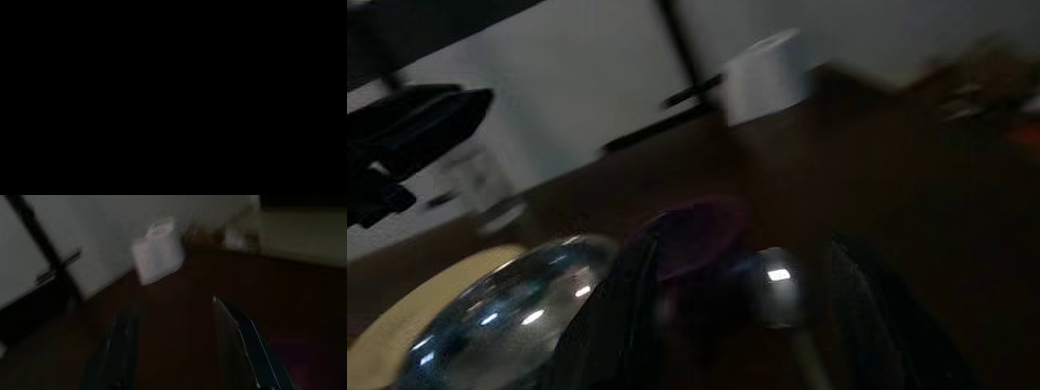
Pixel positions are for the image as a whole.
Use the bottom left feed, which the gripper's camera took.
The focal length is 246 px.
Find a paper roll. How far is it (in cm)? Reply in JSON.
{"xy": [157, 249], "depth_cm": 54.3}
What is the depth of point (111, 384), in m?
0.066
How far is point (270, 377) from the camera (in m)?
0.067
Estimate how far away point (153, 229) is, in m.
0.590
